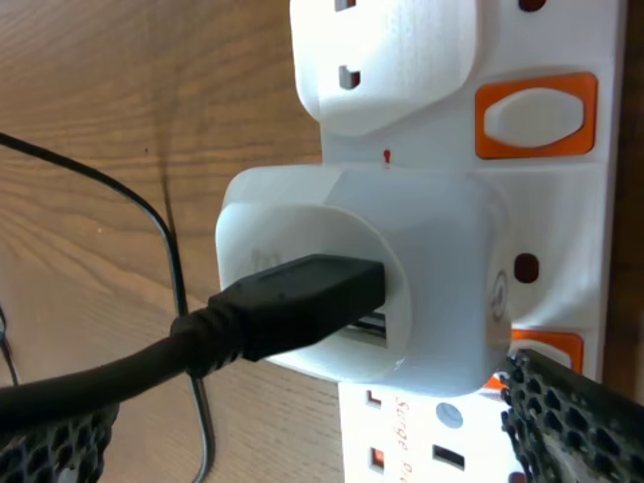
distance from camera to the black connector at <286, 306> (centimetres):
6.0
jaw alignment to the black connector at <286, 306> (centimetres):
0.0 to the left, 3.8 up
